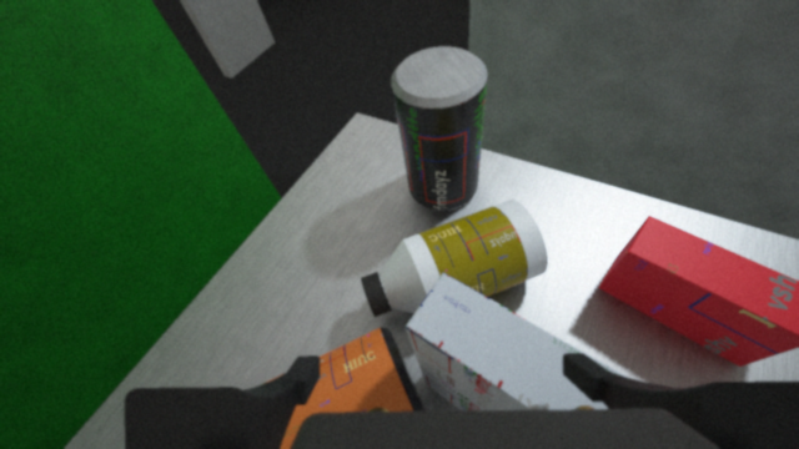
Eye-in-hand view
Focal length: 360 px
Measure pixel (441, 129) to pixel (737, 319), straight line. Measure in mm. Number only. 207
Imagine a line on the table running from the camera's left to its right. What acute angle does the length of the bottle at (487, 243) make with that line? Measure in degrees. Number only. 20
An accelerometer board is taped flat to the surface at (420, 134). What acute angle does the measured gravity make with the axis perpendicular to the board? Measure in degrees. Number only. 90
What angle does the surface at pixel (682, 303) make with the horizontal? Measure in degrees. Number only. 90
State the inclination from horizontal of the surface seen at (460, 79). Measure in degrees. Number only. 0
